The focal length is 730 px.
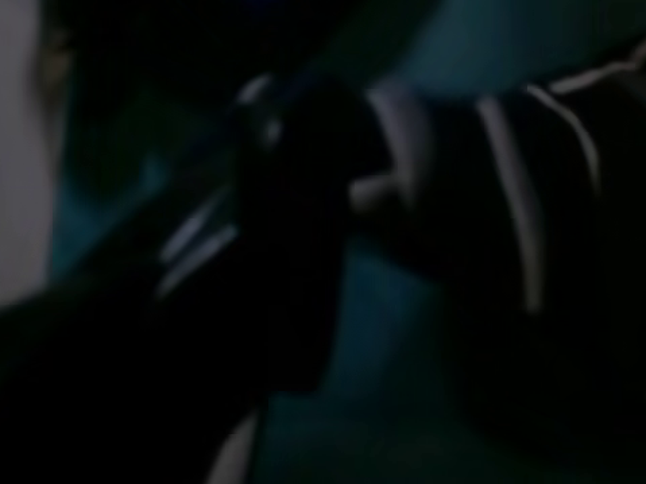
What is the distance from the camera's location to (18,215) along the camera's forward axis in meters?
0.26

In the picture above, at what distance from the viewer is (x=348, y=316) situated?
23.6cm

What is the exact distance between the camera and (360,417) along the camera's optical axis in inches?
9.09

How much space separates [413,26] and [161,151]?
92 mm

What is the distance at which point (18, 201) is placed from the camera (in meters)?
0.27

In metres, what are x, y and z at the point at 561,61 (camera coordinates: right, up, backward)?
(0.079, 0.060, -0.231)

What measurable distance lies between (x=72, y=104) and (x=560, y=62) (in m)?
0.16

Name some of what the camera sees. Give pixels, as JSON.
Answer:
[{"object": "sleeve", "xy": [537, 171]}]

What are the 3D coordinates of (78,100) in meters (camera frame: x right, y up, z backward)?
(-0.077, 0.047, -0.263)

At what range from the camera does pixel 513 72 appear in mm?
234

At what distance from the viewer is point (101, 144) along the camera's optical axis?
0.851ft

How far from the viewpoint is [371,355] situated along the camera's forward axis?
233mm

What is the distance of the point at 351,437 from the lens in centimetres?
23.0
